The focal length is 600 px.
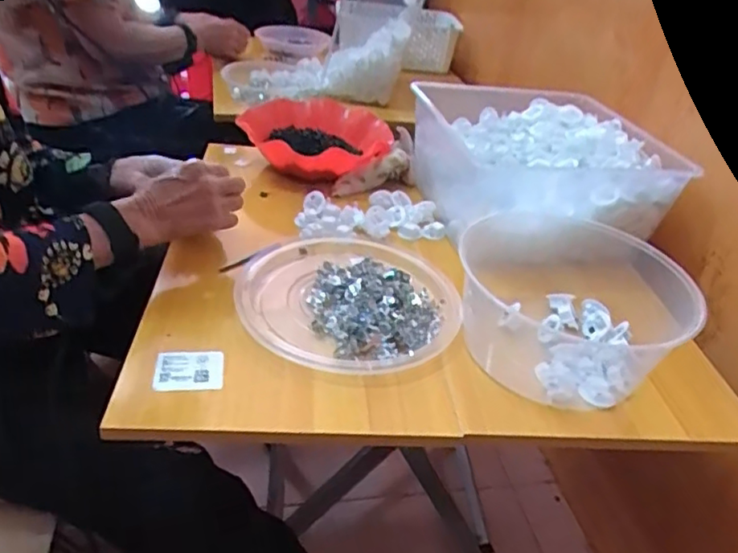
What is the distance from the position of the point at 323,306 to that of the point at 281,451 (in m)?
0.516

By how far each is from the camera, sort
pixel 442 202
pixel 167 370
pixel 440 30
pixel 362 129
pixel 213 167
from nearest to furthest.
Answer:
pixel 167 370 → pixel 213 167 → pixel 442 202 → pixel 362 129 → pixel 440 30

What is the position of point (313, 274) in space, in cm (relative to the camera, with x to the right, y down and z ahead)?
(-6.3, -0.2, 69.2)

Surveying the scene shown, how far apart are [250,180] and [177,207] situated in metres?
0.366

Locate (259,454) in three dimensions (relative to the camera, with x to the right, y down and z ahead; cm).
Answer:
(-20.5, 33.3, 112.5)

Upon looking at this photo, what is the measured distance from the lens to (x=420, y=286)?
0.677 m

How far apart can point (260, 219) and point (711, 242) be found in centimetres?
59.8

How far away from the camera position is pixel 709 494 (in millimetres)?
794

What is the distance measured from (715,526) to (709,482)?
0.053m

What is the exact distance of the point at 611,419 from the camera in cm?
55.9

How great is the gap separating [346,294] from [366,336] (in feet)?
0.253

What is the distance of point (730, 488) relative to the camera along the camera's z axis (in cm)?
74.9

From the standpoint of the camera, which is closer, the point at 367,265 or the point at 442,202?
the point at 367,265

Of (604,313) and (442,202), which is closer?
(604,313)

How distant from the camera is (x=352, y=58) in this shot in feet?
4.569

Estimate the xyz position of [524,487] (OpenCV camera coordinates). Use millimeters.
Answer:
(291, 394, 1125)

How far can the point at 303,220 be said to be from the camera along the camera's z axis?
0.800 metres

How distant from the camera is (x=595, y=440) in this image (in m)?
0.557

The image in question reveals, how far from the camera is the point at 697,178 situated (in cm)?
73.4

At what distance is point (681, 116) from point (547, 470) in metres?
0.660

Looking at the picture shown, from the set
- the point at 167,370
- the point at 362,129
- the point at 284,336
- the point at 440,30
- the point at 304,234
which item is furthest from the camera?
the point at 440,30

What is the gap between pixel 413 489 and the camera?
3.791ft

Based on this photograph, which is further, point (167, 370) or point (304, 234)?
point (304, 234)
